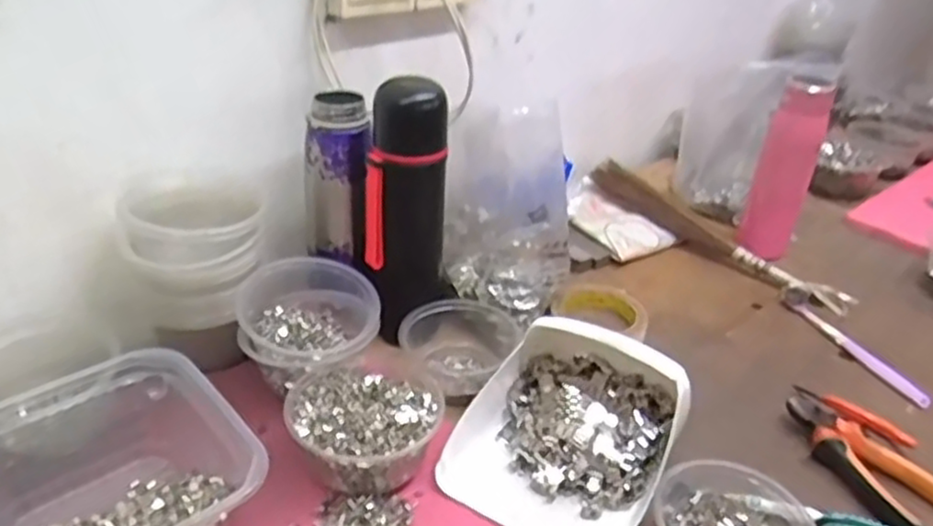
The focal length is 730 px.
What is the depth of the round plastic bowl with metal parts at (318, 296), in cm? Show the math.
Edge pixels: (235, 309), (380, 309)
True size: about 12.5 cm
Apparent size = 380 - 235 = 145 px
Depth = focal length * true size / apparent size = 730 * 12.5 / 145 = 62.9 cm
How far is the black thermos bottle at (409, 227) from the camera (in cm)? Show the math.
Edge pixels: (387, 80), (397, 343)
True size: about 23.8 cm
Apparent size = sqrt((397 - 387)^2 + (343 - 80)^2) = 263 px
Depth = focal length * true size / apparent size = 730 * 23.8 / 263 = 66.1 cm
